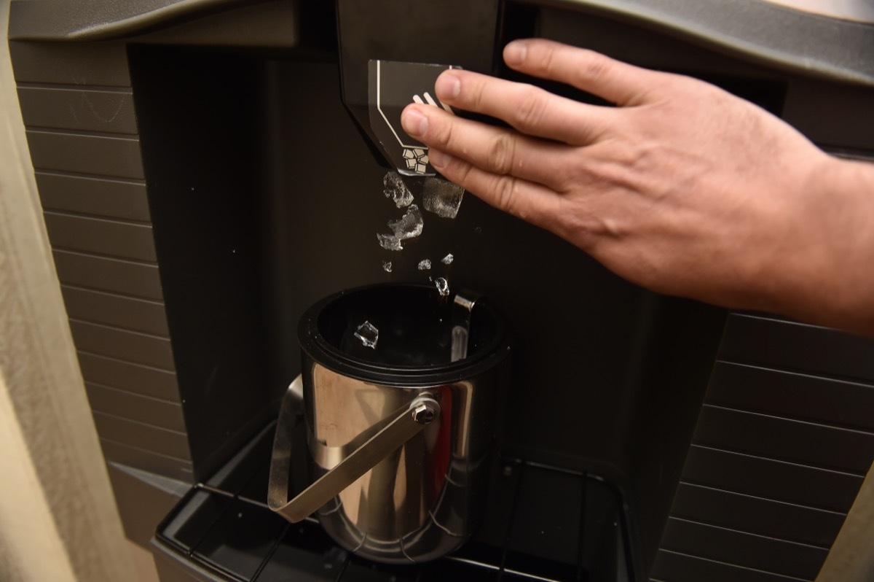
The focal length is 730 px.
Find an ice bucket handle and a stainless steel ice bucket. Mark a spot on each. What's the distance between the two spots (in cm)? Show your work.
Ice bucket handle: at (348, 464), depth: about 46.3 cm
Stainless steel ice bucket: at (394, 419), depth: about 46.2 cm
Offset across the image: about 4.1 cm
Depth offset = 46.3 - 46.2 = 0.1 cm
Straight-line distance = sqrt(offset across the image^2 + depth offset^2) = sqrt(4.1^2 + 0.1^2) = 4.1 cm
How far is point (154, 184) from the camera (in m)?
0.51
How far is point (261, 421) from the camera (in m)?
0.69
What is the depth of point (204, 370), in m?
0.59
